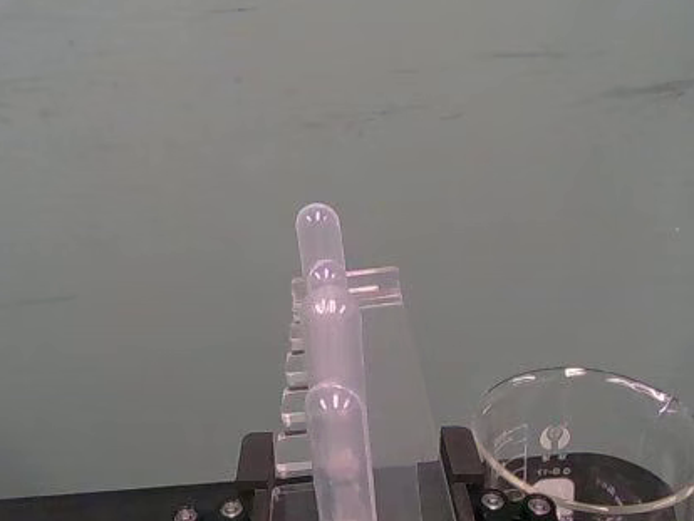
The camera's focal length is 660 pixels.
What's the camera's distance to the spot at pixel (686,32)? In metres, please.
around 0.668 metres
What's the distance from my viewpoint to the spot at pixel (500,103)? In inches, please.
around 27.3 inches
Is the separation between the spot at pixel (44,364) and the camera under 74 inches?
yes
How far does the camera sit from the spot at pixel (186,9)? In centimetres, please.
around 64.2 centimetres
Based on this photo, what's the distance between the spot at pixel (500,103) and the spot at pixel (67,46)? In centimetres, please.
around 45.1 centimetres
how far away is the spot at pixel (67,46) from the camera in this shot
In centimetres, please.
around 65.4 centimetres
